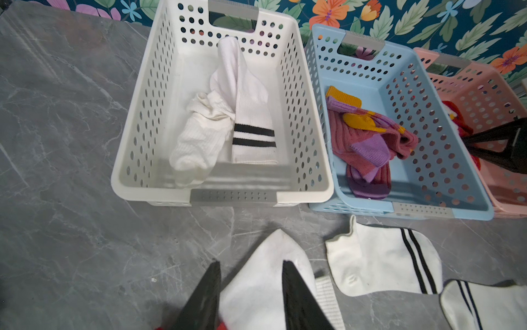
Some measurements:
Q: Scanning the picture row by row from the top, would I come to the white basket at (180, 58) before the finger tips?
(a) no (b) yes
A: b
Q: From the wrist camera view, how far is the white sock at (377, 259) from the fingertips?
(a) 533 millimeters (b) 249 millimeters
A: b
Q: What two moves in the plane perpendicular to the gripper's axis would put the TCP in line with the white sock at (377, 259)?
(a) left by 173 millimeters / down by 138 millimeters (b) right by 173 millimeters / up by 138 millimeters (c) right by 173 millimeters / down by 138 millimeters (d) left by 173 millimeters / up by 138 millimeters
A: c
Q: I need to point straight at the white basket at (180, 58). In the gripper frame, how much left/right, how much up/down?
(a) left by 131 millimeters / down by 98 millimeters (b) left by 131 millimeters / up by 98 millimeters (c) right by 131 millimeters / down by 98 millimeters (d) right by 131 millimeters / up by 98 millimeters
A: b
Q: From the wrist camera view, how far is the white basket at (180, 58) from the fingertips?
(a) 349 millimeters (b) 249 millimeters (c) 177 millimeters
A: a
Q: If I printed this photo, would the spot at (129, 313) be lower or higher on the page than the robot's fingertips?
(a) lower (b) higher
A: a
